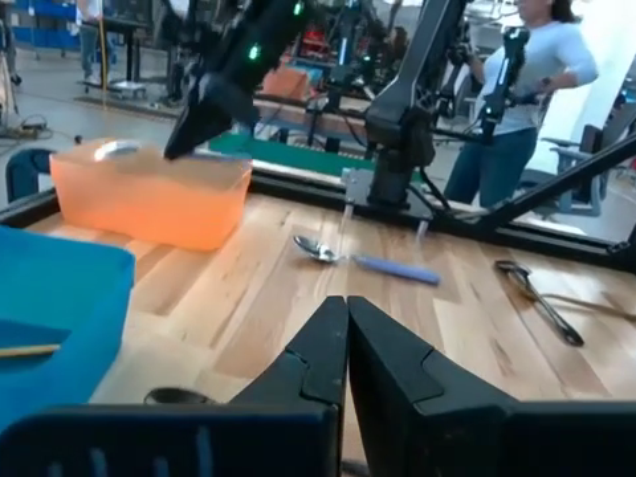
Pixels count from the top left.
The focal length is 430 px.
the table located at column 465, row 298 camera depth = 45 centimeters
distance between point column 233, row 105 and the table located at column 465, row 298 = 30 centimeters
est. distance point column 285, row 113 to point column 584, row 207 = 212 centimeters
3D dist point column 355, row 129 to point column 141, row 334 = 138 centimeters
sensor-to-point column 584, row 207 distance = 270 centimeters
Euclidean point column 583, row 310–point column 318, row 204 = 36 centimeters
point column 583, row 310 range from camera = 47 centimeters
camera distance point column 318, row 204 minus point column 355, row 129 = -94 centimeters
